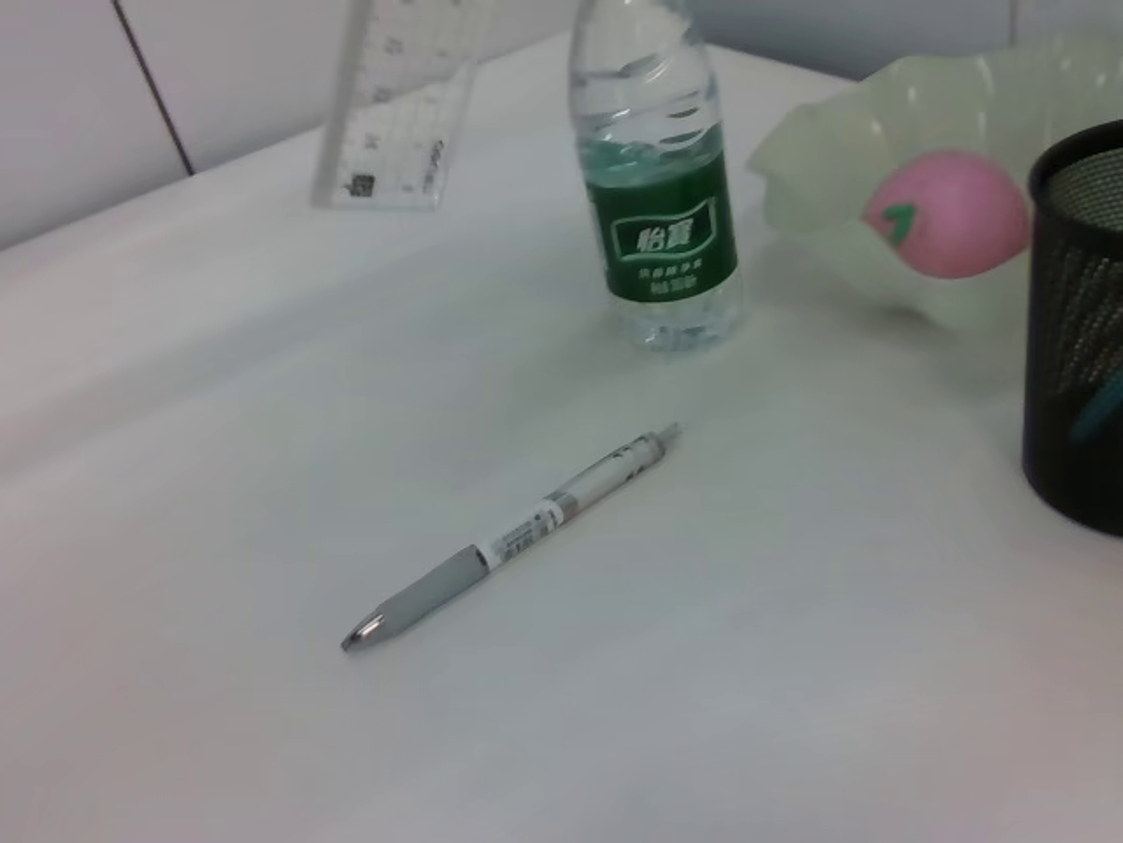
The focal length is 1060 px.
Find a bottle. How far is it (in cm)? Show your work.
Position in the image: (658, 176)
Edges: (583, 182), (724, 164)
Span in the image = sqrt((724 - 583)^2 + (182 - 164)^2) = 142 px
True span: about 5.8 cm
Distance from the camera = focal length * true span / span in the image = 1060 * 5.8 / 142 = 43.3 cm
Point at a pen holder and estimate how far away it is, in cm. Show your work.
Position in the image: (1080, 336)
Edges: (1072, 136), (1072, 520)
Span in the image = 520 - 136 = 384 px
True span: about 11.8 cm
Distance from the camera = focal length * true span / span in the image = 1060 * 11.8 / 384 = 32.6 cm
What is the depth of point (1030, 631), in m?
0.310
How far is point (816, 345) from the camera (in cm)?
45.3
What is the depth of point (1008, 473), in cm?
36.5
